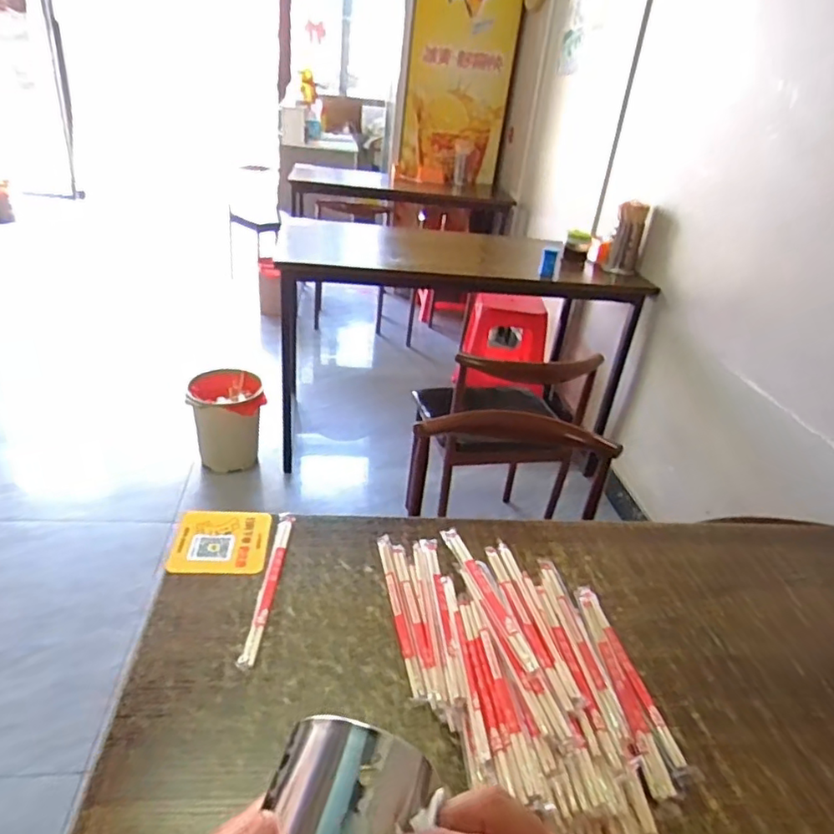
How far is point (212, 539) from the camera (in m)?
0.671
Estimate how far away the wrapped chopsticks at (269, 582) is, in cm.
62.7
